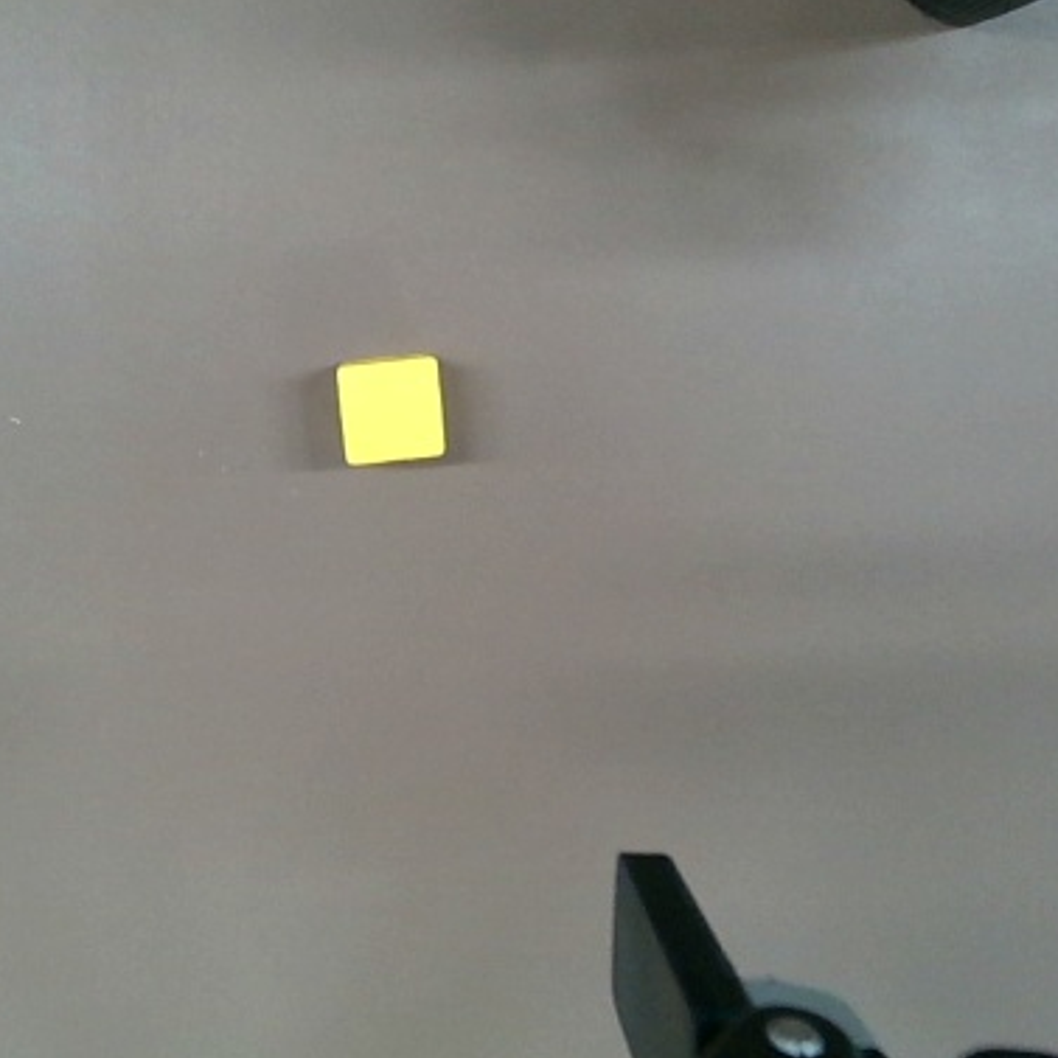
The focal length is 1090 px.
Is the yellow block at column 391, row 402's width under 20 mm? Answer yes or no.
No.
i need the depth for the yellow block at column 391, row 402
53.5 cm.
